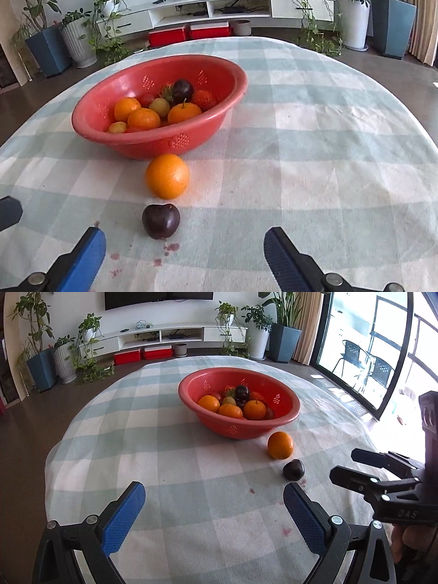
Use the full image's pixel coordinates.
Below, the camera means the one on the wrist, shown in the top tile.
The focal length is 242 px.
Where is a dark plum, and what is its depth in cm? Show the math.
Pixel: (161, 220)
Endpoints: (160, 204), (162, 239)
Size in the image = sqrt((162 - 160)**2 + (239 - 204)**2) = 35 px
True size ~ 2.7 cm
Distance = focal length * true size / size in the image = 242 * 2.7 / 35 = 18.7 cm
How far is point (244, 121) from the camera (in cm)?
27.2
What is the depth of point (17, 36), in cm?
200.8
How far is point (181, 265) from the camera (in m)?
0.169
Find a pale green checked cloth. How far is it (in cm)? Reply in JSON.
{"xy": [320, 176], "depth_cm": 19.5}
